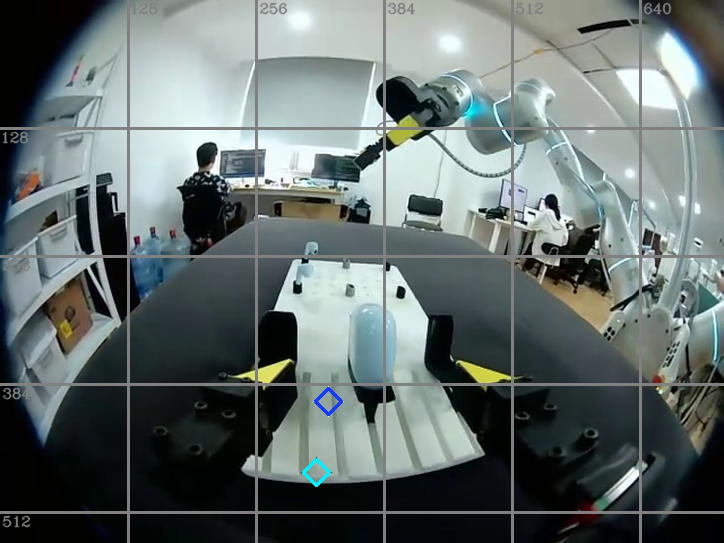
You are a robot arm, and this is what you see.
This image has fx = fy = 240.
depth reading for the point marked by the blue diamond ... 0.137 m
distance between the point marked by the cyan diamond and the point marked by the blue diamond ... 0.052 m
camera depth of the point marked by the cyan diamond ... 0.089 m
